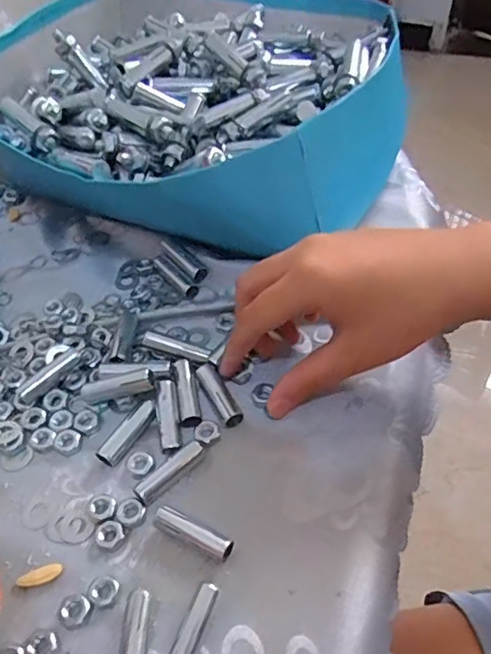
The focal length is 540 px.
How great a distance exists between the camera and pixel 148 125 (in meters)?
0.328

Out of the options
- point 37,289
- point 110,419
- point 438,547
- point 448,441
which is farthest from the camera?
point 448,441

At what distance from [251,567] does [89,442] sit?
112 mm

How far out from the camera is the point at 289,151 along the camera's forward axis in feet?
1.014

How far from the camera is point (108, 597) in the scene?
23.3 centimetres

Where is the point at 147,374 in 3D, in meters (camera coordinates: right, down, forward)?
(-0.052, 0.026, 0.289)

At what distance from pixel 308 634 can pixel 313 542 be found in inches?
1.58

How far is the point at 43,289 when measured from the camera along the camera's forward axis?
37.3cm

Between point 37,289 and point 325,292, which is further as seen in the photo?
point 37,289

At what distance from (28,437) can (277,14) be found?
16.10 inches

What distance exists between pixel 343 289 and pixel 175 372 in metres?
0.106

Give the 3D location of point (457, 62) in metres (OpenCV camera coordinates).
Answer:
(0.896, -1.104, 2.366)

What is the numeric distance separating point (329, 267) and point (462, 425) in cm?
98.6

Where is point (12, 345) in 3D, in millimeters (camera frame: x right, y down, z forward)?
(-142, 12, 334)

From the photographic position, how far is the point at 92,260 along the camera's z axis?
391mm

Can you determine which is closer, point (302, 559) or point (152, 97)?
point (302, 559)

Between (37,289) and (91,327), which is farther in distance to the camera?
(37,289)

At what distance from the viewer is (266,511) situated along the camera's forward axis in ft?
0.843

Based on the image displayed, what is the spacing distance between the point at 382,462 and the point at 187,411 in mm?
106

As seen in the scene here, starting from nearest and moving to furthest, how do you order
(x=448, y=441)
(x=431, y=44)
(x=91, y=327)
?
(x=91, y=327) → (x=448, y=441) → (x=431, y=44)

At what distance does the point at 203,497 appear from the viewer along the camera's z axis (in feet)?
0.868

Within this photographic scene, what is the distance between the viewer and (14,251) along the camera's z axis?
39.9cm

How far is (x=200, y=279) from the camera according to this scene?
35.8 centimetres
